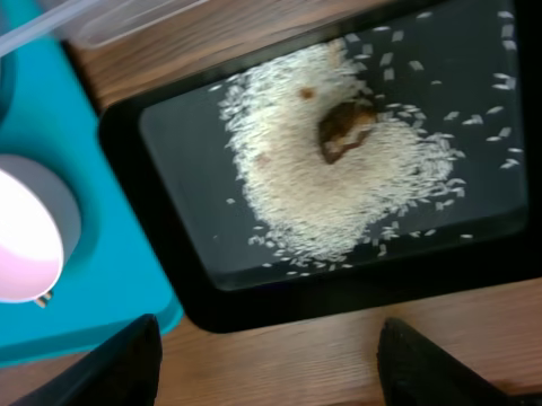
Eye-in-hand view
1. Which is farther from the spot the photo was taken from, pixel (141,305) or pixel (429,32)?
pixel (141,305)
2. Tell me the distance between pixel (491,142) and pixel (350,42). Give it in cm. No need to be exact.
11 centimeters
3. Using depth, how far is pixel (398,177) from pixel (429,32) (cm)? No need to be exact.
9 centimeters
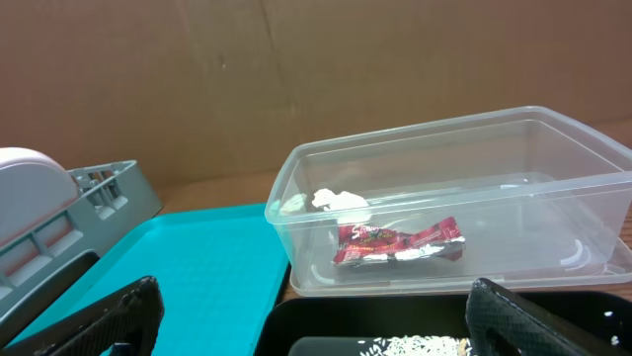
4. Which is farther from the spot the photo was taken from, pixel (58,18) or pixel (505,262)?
pixel (58,18)
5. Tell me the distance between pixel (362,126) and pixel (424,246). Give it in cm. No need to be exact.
33 centimeters
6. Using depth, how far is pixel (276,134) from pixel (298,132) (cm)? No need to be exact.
4 centimeters
